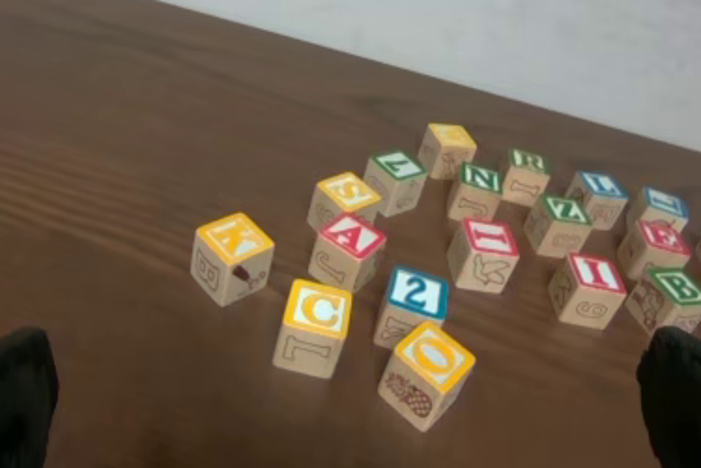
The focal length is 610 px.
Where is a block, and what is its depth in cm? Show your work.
Location: (427, 371)
Endpoints: (396, 408), (453, 339)
Size in pixels = √((453 − 396)² + (408 − 339)²) = 89 px
Physical size ≈ 4.1 cm
Depth = focal length × physical size / size in pixels = 610 × 4.1 / 89 = 28.1 cm
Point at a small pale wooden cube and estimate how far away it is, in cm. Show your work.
Location: (586, 287)
Endpoints: (550, 284), (625, 299)
Size in pixels = √((625 − 550)² + (299 − 284)²) = 76 px
Physical size ≈ 4.2 cm
Depth = focal length × physical size / size in pixels = 610 × 4.2 / 76 = 33.7 cm
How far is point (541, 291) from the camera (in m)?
0.377
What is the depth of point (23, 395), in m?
0.088
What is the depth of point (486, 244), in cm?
35.3
